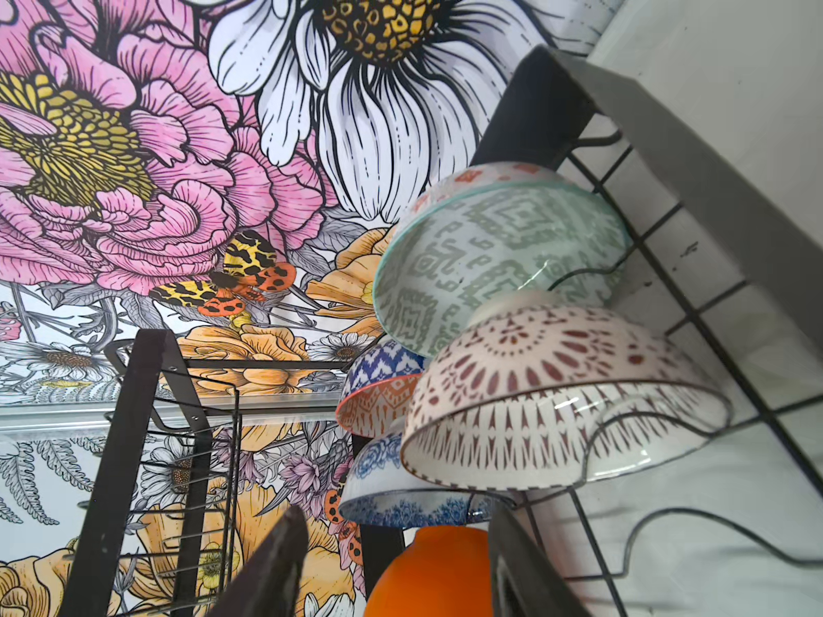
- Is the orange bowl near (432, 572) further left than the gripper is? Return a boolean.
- False
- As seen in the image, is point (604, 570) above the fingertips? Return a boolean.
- False.
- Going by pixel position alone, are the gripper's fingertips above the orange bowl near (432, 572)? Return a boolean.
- True.
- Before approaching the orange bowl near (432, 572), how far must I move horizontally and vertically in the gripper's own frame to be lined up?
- 19 mm right and 107 mm down.
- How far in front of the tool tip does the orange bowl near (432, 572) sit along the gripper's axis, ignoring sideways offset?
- 48 mm.
